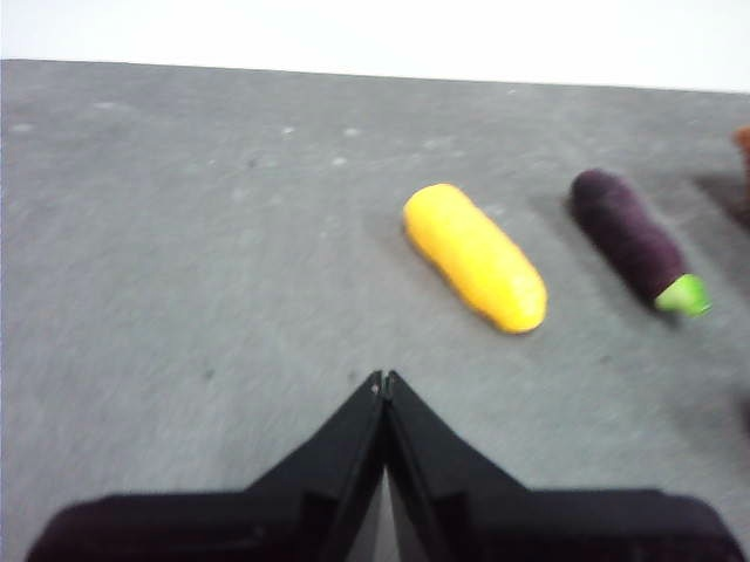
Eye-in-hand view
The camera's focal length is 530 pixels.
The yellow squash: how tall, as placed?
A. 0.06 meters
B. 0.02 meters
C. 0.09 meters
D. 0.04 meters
D.

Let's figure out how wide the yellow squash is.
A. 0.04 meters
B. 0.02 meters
A.

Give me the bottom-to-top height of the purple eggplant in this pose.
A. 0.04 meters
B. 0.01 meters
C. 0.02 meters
A.

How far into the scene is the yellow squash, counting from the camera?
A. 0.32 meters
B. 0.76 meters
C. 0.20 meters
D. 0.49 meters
A.

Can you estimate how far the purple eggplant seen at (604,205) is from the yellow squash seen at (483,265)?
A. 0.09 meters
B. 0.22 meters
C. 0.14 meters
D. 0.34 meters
C.

